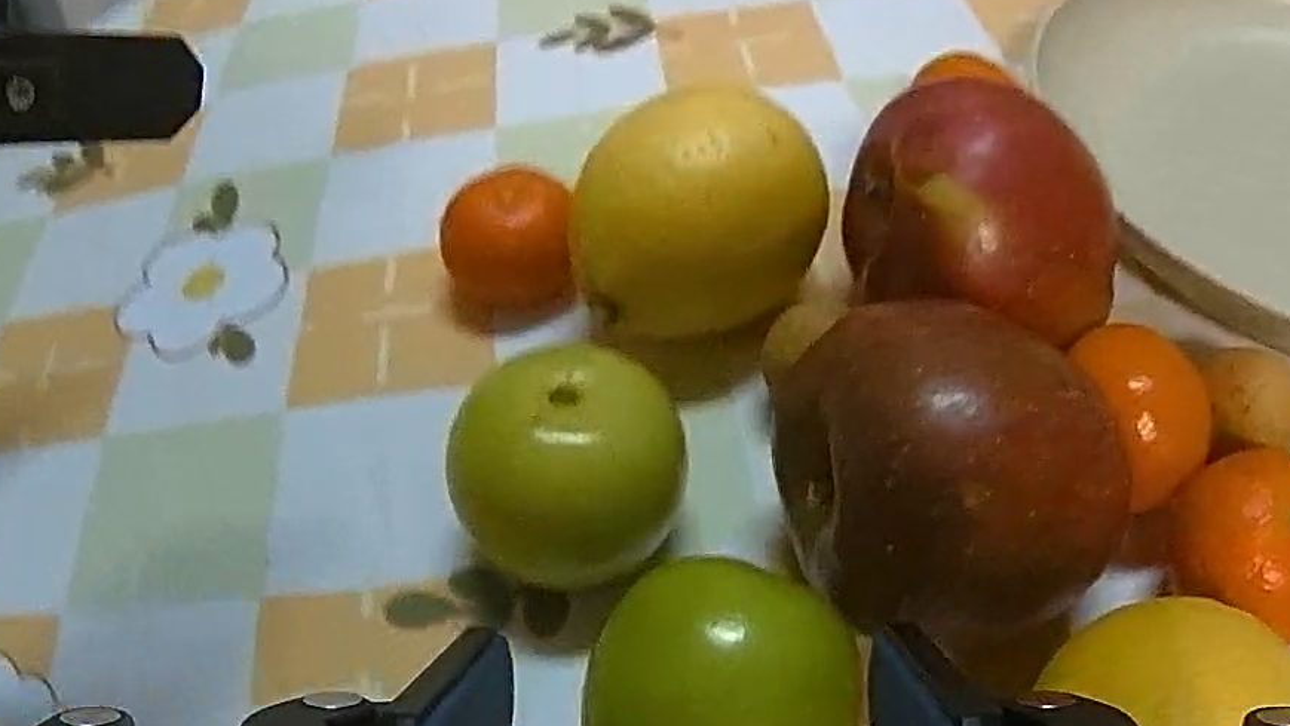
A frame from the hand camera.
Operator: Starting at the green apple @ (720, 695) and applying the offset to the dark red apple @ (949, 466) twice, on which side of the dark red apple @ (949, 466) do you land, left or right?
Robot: right
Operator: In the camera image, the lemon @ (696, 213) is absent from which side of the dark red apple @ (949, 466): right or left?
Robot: right
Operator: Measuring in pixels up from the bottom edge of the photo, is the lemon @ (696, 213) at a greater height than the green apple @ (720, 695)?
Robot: yes
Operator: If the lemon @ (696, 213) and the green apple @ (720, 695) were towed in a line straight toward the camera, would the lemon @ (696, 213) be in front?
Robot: no
